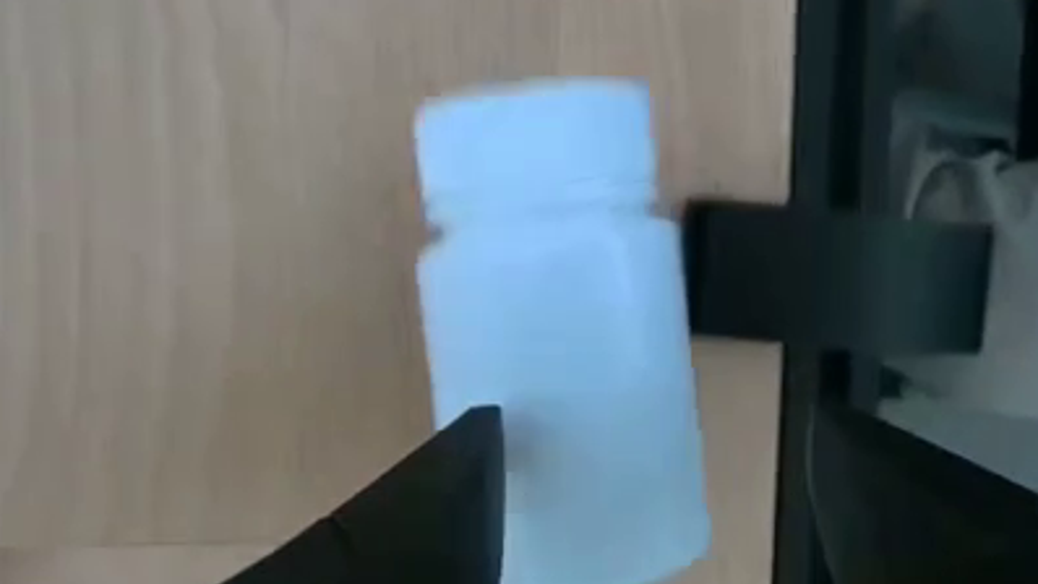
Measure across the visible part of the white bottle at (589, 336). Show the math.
Actual size ≈ 3.7 cm
Edges: (429, 353), (688, 326)
Size in pixels = √((688 - 429)² + (353 - 326)²) = 260 px
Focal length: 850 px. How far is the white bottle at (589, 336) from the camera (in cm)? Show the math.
Distance = focal length · actual size / size in pixels = 850 · 3.7 / 260 = 12.1 cm
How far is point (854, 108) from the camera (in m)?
0.159
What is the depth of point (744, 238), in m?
0.147
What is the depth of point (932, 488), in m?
0.077
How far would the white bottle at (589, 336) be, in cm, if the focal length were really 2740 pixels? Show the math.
Distance = focal length · actual size / size in pixels = 2740 · 3.7 / 260 = 39.0 cm
